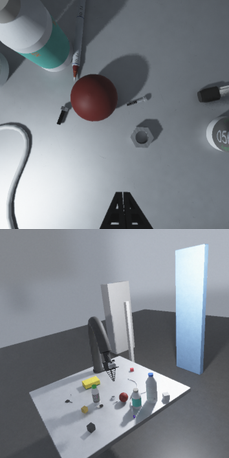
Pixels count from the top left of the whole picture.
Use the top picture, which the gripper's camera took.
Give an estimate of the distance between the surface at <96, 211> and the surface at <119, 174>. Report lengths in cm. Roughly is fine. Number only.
6

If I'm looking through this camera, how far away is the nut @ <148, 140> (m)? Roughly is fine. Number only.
0.21

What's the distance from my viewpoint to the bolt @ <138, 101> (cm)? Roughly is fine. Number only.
22

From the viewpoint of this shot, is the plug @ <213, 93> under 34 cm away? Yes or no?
yes

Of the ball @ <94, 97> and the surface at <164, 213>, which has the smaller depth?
ball @ <94, 97>

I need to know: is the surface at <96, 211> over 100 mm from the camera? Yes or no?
yes

